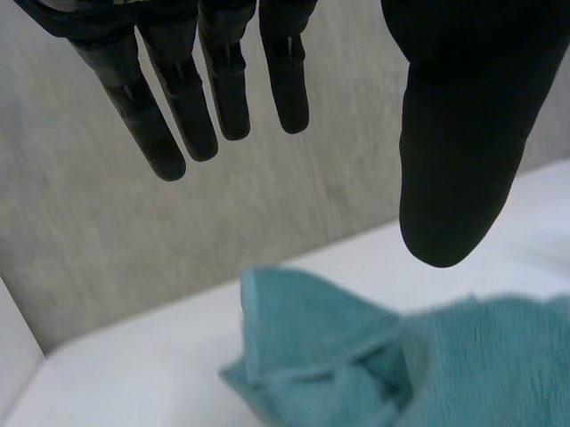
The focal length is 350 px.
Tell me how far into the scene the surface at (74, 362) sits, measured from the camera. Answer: approx. 55.6cm
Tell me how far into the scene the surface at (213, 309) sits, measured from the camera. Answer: approx. 60.5cm
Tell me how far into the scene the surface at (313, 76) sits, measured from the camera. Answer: approx. 64.6cm
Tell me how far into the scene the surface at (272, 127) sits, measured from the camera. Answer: approx. 64.5cm
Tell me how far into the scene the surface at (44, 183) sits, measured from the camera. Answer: approx. 56.3cm
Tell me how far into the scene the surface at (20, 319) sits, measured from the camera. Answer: approx. 57.4cm
